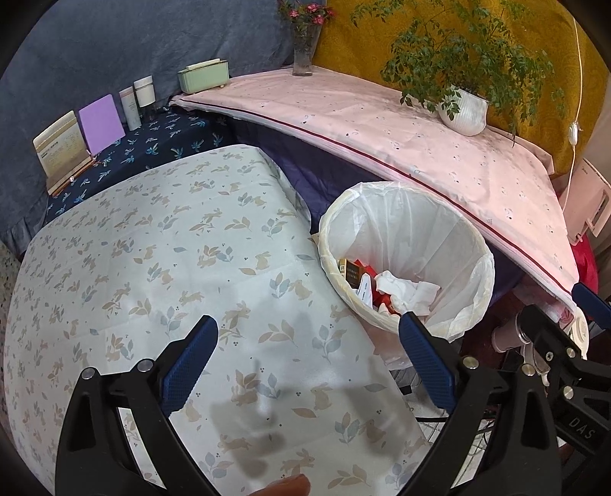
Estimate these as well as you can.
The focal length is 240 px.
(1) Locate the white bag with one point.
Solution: (x=451, y=228)
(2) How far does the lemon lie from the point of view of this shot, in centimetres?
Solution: Not in frame.
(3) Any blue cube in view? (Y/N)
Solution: N.
